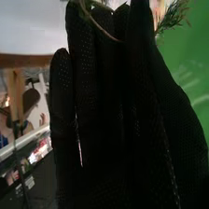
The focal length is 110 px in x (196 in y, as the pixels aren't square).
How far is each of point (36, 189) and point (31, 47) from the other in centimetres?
58.8

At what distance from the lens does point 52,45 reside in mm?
162

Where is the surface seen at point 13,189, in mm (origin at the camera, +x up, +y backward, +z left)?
(-235, -514, 451)

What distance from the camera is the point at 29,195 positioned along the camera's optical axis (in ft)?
1.775

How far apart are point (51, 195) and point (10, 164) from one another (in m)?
0.217

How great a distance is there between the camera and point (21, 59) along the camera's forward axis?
0.470 feet

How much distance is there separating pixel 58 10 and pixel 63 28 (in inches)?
0.96

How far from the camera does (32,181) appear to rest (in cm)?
56.3

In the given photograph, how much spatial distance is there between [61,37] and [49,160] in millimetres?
594

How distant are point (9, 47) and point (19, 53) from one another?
14 mm

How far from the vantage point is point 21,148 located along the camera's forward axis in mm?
530

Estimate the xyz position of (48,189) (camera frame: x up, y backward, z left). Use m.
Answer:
(-0.273, -0.589, 0.324)

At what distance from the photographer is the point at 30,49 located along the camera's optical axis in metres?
0.142

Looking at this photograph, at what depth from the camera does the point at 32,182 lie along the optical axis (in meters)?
0.561

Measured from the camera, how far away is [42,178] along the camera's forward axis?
0.589 metres

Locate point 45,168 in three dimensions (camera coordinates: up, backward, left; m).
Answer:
(-0.211, -0.608, 0.350)

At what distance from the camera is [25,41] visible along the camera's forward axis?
5.10 inches
